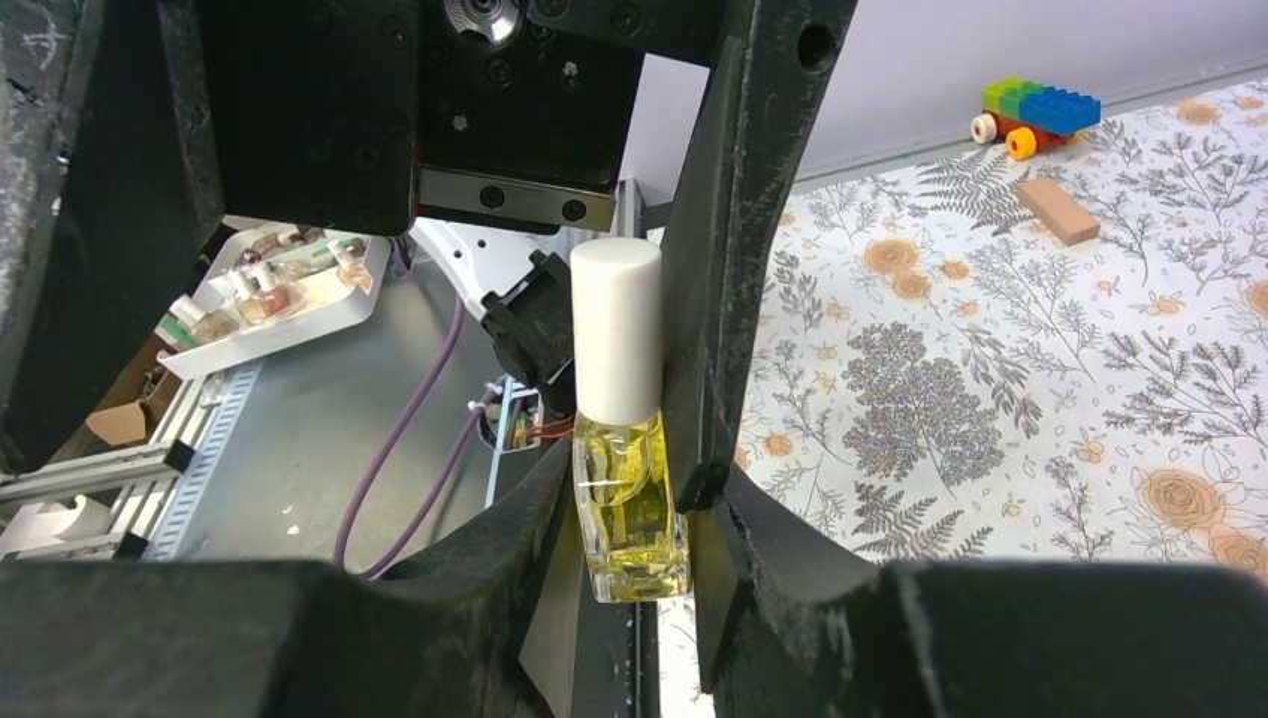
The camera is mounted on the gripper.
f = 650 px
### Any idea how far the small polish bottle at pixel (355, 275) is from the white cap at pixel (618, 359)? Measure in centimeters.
Roughly 72.0 cm.

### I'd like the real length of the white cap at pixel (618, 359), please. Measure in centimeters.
Roughly 3.2 cm.

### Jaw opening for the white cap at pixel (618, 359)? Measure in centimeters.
Roughly 1.5 cm.

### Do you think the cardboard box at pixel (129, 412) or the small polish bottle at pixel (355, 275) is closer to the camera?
The small polish bottle.

